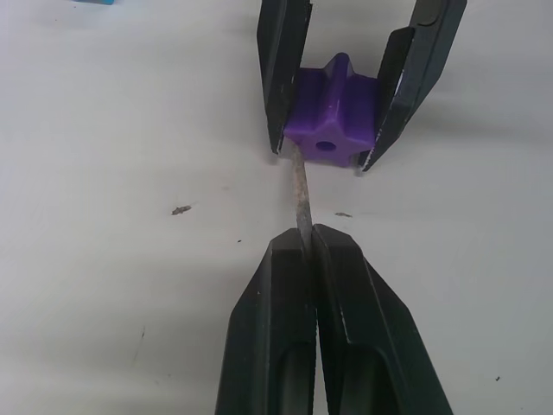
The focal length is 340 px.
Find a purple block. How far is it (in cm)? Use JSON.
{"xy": [331, 121], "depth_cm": 11.2}
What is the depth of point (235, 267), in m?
0.116
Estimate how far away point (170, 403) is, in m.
0.100
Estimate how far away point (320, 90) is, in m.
0.123
